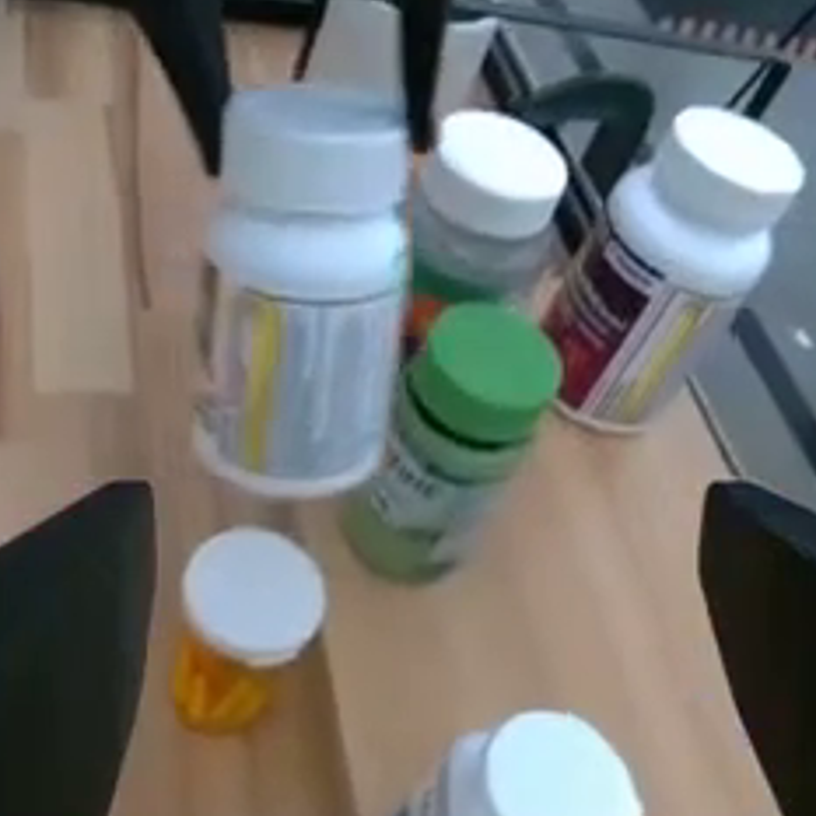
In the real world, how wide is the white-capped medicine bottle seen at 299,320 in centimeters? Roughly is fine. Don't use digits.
five centimetres
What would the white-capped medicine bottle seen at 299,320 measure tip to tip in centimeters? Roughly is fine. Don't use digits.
ten centimetres
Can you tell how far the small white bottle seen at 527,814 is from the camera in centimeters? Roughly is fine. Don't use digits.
twenty-seven centimetres
